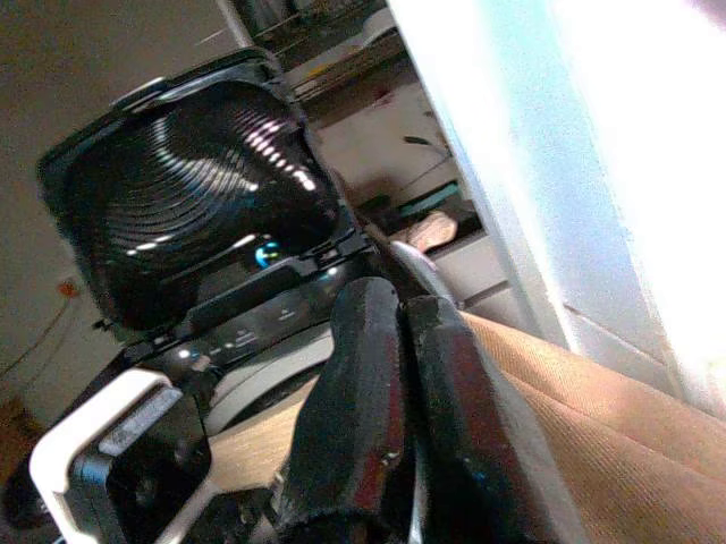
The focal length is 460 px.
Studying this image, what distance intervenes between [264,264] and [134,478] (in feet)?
2.276

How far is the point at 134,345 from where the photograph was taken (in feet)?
2.849

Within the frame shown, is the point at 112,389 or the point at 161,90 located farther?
the point at 161,90

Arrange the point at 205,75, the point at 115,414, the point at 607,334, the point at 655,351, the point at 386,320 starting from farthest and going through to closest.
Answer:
the point at 205,75 > the point at 607,334 > the point at 655,351 > the point at 115,414 > the point at 386,320

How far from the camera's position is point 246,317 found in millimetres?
870

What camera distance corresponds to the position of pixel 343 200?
78.5cm

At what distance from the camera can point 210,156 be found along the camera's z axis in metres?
0.758

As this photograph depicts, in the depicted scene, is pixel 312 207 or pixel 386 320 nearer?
pixel 386 320

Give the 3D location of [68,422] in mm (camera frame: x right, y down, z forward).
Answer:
(-89, 48, 139)

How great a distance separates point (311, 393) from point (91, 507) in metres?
0.108

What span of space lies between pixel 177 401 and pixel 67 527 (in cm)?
4.8

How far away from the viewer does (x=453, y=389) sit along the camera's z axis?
0.064 m

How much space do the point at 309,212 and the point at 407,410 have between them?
0.729 metres

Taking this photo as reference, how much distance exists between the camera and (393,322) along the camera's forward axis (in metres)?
0.077

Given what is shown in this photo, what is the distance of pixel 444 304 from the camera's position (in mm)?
86

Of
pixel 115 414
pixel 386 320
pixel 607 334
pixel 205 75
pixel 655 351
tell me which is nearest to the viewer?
pixel 386 320

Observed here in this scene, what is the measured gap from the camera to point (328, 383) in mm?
66

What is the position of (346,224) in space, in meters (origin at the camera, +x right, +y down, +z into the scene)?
(-0.023, -0.072, 0.788)

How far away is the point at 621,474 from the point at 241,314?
823 mm

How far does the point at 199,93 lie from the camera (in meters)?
0.749

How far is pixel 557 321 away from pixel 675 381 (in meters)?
0.128

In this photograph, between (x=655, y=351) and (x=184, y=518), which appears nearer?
(x=184, y=518)

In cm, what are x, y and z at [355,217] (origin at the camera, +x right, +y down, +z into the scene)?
(-0.8, -8.6, 79.5)
